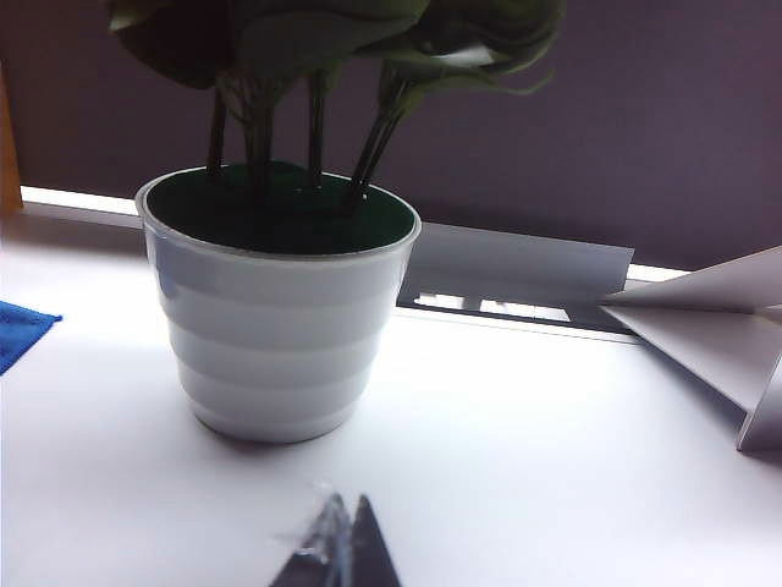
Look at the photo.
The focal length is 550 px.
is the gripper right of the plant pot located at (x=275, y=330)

yes

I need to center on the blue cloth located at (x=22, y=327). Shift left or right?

Left, no doubt.

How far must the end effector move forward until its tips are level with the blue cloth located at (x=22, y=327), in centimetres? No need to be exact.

28 cm or so.

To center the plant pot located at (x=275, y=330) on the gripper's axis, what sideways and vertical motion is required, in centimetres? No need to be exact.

Shift 6 cm left and 8 cm down.

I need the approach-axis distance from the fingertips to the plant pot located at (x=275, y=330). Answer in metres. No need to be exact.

Around 0.18 m to go.

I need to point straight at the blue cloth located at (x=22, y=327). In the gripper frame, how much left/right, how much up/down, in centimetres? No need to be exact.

Go 27 cm left and 14 cm down.

